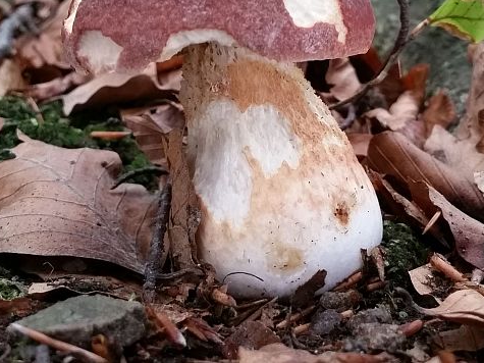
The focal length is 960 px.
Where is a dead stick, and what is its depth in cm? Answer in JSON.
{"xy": [397, 42], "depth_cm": 41.5}
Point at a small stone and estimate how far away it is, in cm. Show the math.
Position in the image: (91, 320)
Edge pixels: (17, 321), (144, 320)
Span in pixels = sqrt((144 - 17)**2 + (321 - 320)**2) = 127 px
Physical span ~ 3.7 cm
Distance from the camera = focal length * physical span / span in pixels = 960 * 3.7 / 127 = 28.0 cm
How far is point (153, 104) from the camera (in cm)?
49.4
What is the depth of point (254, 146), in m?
0.341
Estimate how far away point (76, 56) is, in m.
0.325
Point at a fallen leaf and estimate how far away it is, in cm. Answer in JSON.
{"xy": [62, 206], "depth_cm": 36.6}
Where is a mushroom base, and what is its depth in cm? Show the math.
Position in the image: (272, 174)
Edge pixels: (215, 44), (323, 289)
Span in pixels = sqrt((323 - 215)**2 + (289 - 44)**2) = 268 px
Physical span ~ 9.5 cm
Distance from the camera = focal length * physical span / span in pixels = 960 * 9.5 / 268 = 34.0 cm
